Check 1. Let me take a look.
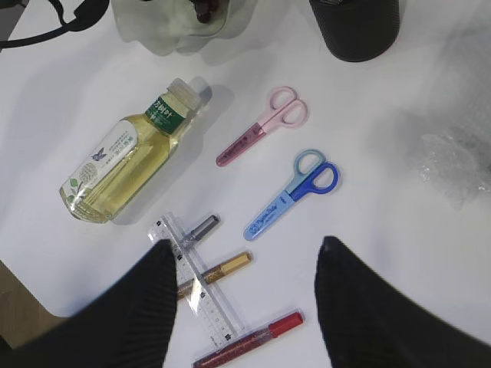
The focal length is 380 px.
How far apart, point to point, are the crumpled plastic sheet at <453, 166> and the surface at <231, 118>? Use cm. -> 24.4 cm
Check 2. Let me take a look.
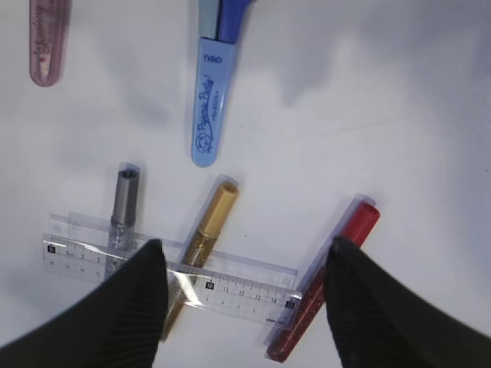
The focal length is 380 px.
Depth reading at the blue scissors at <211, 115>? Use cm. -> 19.6 cm
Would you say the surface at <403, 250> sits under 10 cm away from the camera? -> no
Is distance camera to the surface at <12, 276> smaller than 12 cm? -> no
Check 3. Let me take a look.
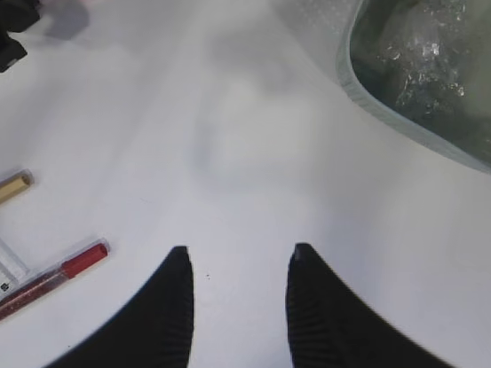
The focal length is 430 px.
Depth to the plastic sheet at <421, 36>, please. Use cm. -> 28.8 cm
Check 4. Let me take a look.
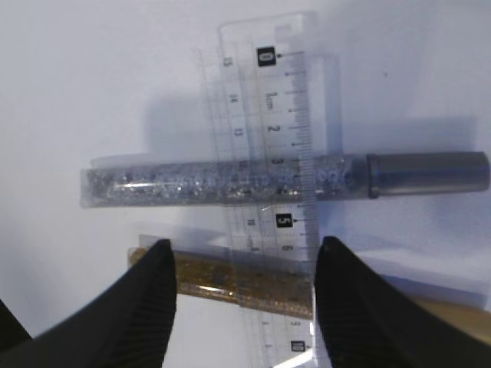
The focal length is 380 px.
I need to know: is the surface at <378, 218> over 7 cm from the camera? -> yes
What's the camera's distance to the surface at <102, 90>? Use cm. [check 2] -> 20.5 cm
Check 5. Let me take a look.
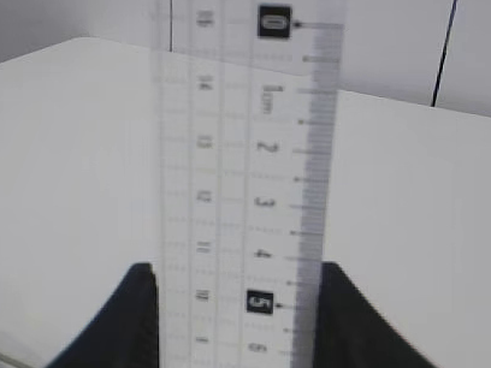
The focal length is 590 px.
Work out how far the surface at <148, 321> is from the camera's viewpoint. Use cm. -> 9.8 cm
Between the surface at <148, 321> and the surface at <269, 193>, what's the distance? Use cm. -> 3.0 cm
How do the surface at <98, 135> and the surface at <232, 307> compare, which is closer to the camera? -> the surface at <232, 307>
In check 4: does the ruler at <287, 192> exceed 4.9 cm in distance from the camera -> yes
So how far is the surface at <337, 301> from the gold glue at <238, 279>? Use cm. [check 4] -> 5.0 cm
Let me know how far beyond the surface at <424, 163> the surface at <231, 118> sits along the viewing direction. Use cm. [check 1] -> 9.9 cm
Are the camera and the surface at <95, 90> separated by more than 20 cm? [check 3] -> yes
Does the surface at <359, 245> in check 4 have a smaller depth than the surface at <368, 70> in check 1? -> yes
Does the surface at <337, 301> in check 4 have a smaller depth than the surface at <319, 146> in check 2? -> yes
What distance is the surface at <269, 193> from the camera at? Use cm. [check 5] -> 10.4 cm
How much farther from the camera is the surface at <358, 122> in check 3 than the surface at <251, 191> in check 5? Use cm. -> 22.3 cm
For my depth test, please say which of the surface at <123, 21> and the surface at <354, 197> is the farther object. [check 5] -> the surface at <123, 21>
